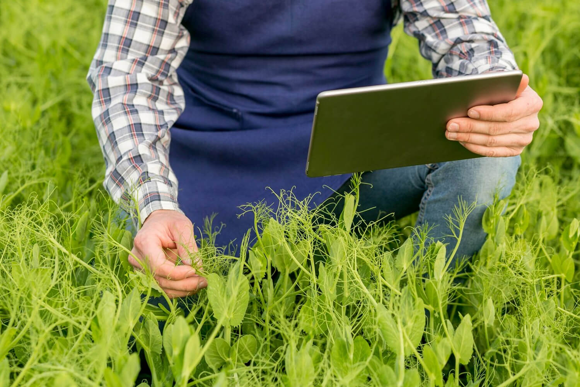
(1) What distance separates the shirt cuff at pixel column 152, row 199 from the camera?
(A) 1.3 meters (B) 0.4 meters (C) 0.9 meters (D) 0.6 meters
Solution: (A)
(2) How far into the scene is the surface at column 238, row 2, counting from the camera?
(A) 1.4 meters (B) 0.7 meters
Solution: (A)
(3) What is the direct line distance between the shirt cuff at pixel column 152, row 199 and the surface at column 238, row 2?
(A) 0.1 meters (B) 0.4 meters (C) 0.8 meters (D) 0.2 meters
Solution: (B)
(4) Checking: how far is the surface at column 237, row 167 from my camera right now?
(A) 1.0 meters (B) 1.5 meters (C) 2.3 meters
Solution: (B)
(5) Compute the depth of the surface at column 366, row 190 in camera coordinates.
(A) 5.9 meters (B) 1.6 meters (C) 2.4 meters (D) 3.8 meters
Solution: (B)
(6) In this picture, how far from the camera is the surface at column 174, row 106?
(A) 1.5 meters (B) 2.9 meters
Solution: (A)
